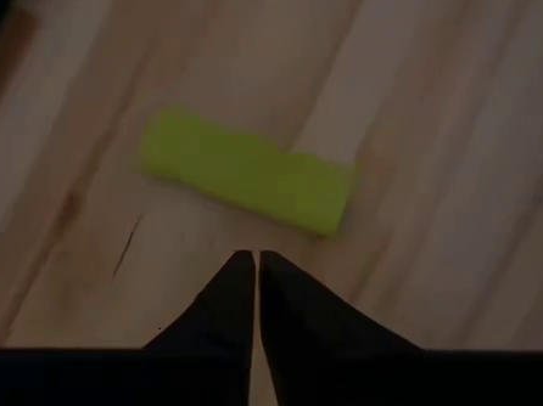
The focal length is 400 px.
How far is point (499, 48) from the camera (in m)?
0.15
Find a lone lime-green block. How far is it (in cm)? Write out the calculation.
Pixel: (246, 175)
Opposite edges: (142, 137), (346, 204)
Size in the image = √((346 - 142)² + (204 - 137)²) = 215 px
Actual size ≈ 7.8 cm
Depth = focal length · actual size / size in the image = 400 · 7.8 / 215 = 14.5 cm
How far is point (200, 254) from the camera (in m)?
0.15
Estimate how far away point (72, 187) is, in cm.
16.0
